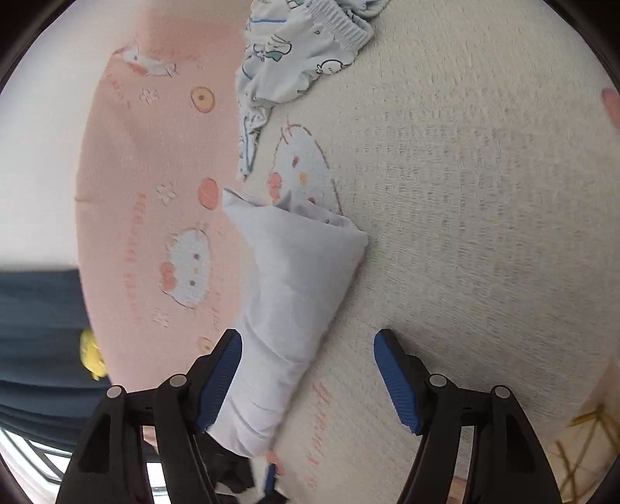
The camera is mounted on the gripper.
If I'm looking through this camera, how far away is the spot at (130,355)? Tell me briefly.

Estimated at 0.506 m.

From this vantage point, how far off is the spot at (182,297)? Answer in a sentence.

The depth is 0.496 m.

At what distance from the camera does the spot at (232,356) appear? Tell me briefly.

Looks like 0.097 m.

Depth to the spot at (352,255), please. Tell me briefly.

Estimated at 0.118 m.

